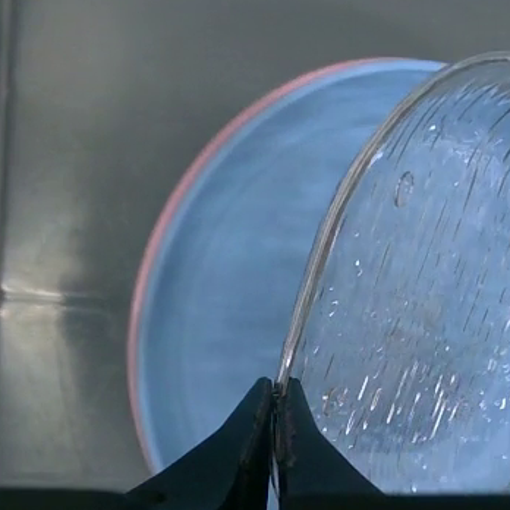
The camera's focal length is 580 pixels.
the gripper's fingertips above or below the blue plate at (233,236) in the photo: below
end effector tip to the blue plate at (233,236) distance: 0.07 m
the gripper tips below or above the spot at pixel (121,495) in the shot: above
